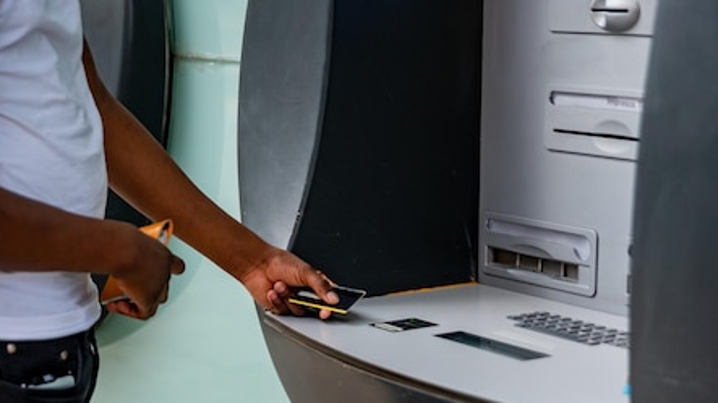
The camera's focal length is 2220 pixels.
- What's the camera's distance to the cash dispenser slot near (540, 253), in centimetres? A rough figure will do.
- ~275cm.
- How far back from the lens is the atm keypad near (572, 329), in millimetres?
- ~2624mm.
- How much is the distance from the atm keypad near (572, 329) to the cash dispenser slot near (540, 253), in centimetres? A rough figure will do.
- ~15cm.
